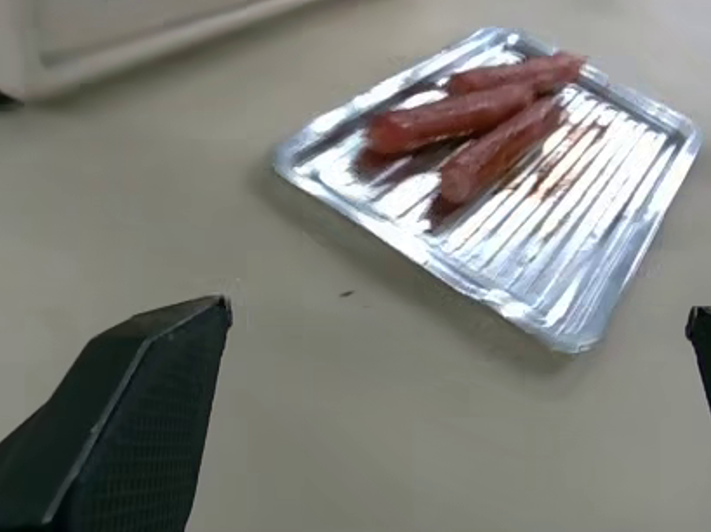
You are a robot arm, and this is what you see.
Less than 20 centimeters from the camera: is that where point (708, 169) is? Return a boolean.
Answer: false
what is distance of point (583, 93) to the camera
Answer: around 38.1 centimeters
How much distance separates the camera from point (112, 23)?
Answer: around 25.3 centimeters
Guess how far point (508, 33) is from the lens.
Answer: around 40.7 centimeters
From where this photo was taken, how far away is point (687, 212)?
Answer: around 31.0 centimeters
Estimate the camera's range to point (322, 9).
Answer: around 37.0 centimeters
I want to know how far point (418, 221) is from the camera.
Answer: around 26.2 centimeters
